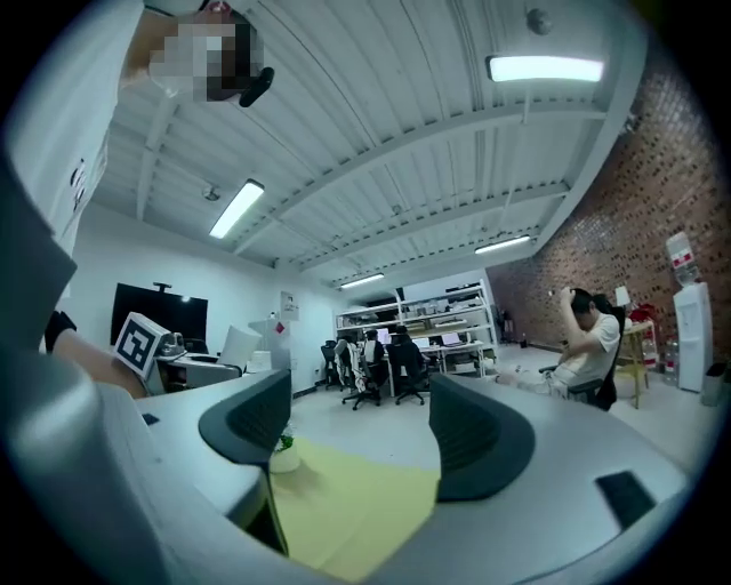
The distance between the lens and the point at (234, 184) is 161.3 centimetres.
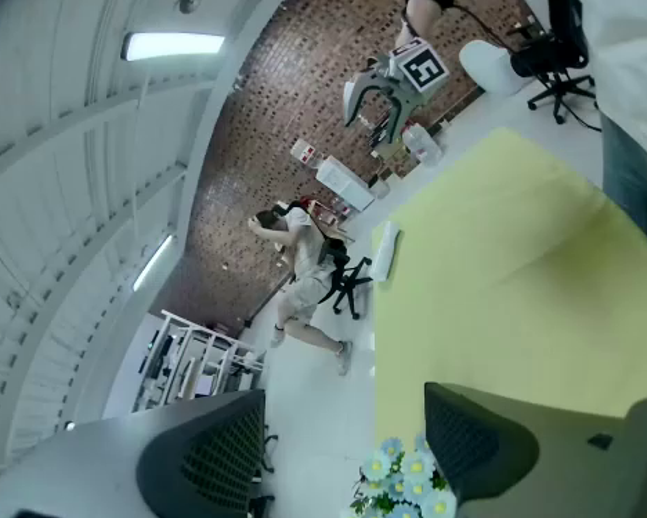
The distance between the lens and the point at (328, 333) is 213.6 centimetres.
